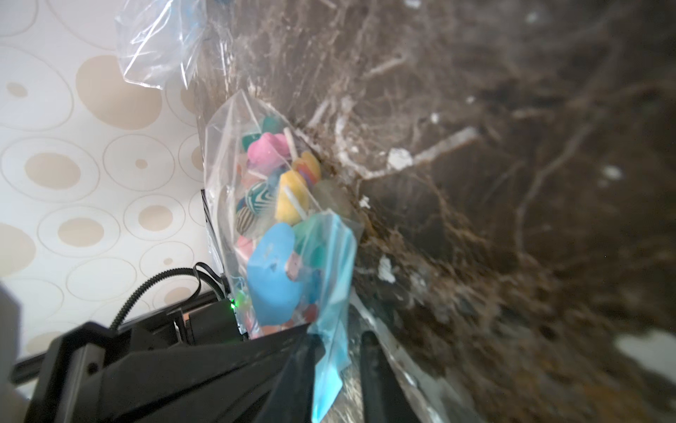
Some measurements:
(1) Is pixel (98,204) nearer to the camera than pixel (362,188), or the other way round?
Solution: Pixel (362,188).
(2) What's farther from the viewpoint: pixel (399,140) or pixel (121,177)?
Solution: Pixel (121,177).
(3) Tell me how far it is between pixel (230,401) and pixel (362,188). No need to be exact.
Solution: Approx. 9 cm.
(4) How far back from the lens is pixel (230,401)? No need to be exact.
Solution: Approx. 9 cm.
(5) How far away does pixel (364,133) sit from the point where this was shot? No need to be exact.
Solution: Approx. 9 cm.
(6) Please tell me the depth of pixel (415,291) as seen from the camera. No need to be exact.
Solution: Approx. 8 cm.
